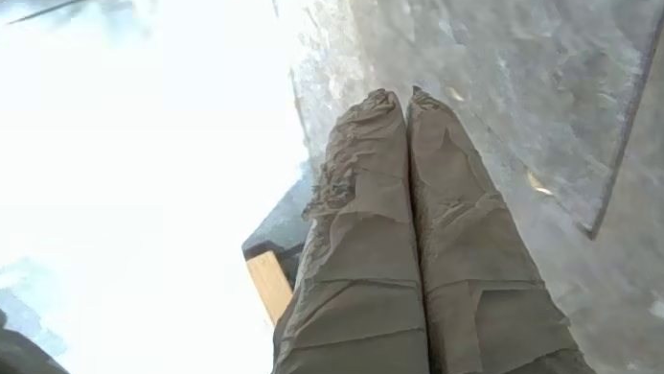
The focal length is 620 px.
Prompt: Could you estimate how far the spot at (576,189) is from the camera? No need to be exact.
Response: Around 25 cm.

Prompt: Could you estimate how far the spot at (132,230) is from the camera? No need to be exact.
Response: Around 79 cm.

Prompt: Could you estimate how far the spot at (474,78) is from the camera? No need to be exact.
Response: Around 29 cm.

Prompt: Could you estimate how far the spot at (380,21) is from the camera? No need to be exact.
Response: Around 38 cm.

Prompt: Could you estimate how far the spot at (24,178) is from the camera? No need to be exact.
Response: Around 67 cm.

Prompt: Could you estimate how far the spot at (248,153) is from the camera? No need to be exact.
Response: Around 79 cm.

